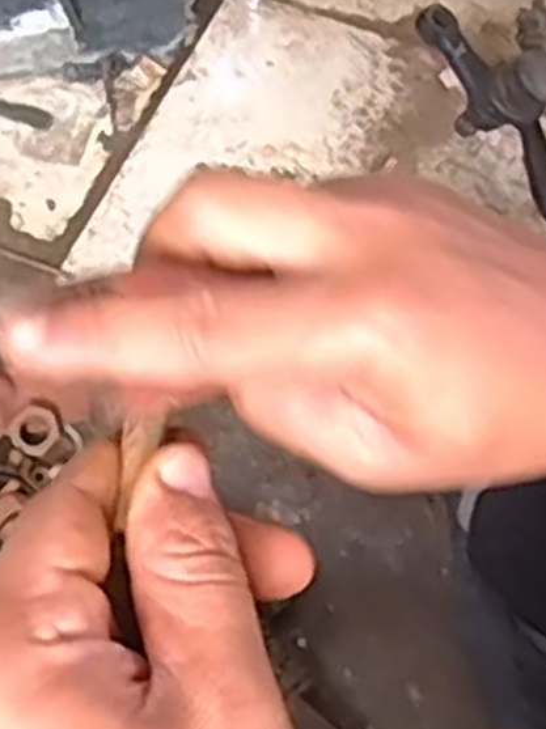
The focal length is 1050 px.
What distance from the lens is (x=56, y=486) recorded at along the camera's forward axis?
228mm

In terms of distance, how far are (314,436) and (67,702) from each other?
9.6 cm

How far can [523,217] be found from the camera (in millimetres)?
870

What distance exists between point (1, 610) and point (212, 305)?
0.076 meters

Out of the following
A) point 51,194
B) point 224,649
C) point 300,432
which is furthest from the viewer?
point 51,194

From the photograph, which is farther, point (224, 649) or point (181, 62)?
point (181, 62)

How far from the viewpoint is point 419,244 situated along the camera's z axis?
0.244m

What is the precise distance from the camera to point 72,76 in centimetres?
90.5

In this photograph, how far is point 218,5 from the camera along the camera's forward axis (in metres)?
0.977

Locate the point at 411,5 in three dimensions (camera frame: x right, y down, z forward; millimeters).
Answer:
(131, -338, 964)

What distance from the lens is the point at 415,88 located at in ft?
3.069

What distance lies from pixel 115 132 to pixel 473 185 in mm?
313

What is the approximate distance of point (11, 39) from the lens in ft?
2.914

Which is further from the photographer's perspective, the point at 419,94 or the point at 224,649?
the point at 419,94

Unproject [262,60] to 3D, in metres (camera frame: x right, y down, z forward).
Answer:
(-0.009, -0.278, 0.935)

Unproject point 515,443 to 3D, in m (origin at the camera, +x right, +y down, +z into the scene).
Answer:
(0.058, 0.018, 0.259)

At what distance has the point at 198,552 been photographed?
22.3 cm

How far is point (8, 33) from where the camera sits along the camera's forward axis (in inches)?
34.76

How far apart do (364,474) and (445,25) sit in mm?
578

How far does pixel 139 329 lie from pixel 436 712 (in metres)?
0.537

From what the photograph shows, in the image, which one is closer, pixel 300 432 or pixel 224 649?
pixel 224 649

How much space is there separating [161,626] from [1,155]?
0.730m

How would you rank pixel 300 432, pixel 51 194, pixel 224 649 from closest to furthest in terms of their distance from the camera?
1. pixel 224 649
2. pixel 300 432
3. pixel 51 194
